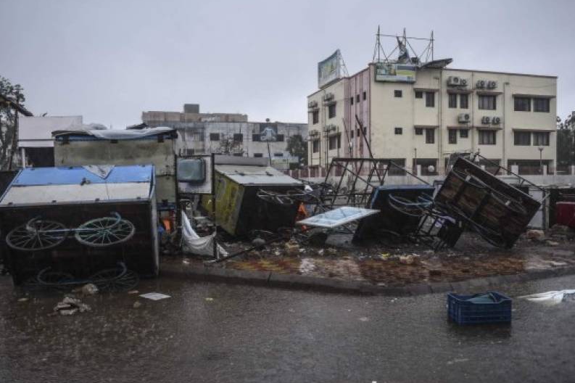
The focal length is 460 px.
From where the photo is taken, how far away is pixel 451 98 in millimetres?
39327

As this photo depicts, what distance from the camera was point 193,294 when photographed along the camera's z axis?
21.1 feet

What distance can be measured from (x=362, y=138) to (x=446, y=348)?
34253 mm

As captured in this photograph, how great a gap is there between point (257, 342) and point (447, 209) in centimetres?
649

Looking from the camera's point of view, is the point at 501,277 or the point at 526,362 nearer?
the point at 526,362

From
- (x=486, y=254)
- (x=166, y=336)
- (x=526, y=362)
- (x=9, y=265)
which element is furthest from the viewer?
(x=486, y=254)

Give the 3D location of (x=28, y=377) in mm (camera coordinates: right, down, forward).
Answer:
(-2046, 1471, 3655)

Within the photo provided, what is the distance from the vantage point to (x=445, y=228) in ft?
32.0

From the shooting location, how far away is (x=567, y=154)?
1975 inches

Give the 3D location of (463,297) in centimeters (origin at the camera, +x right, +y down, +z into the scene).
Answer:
(194, 117, 504)

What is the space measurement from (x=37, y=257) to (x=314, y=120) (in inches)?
1667

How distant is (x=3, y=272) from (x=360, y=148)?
3317 centimetres

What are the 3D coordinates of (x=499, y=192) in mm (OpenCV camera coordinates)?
(4214, 21, 9098)

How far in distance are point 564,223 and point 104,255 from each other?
11433mm

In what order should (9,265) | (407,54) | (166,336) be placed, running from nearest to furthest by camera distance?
(166,336), (9,265), (407,54)

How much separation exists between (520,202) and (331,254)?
12.5 feet

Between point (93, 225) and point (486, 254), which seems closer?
point (93, 225)

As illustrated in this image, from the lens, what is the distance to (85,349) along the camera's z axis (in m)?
4.26

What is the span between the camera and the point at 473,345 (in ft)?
14.0

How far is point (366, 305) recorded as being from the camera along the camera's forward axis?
5725 mm

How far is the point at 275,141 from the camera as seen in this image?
202ft

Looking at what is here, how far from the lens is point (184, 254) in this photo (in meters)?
8.74

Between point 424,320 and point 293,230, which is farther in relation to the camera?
point 293,230
